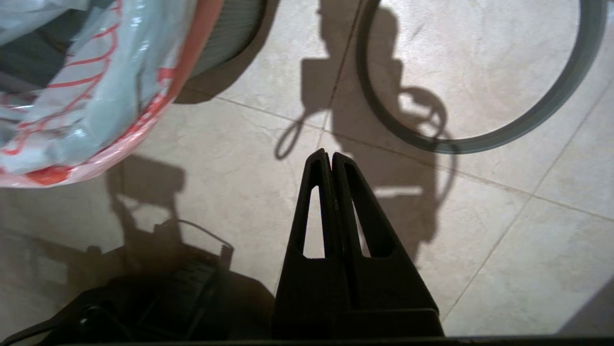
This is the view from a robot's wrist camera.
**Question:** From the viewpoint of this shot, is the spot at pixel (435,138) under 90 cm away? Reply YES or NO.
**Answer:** YES.

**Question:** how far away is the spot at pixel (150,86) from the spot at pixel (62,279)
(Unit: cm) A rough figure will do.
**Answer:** 73 cm.

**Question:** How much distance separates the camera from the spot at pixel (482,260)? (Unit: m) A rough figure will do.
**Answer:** 0.48 m.

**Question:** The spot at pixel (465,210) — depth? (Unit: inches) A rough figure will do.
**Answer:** 18 in.

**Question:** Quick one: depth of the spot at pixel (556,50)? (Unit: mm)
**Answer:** 344 mm.

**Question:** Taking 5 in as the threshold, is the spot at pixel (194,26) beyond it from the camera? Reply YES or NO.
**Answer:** YES.

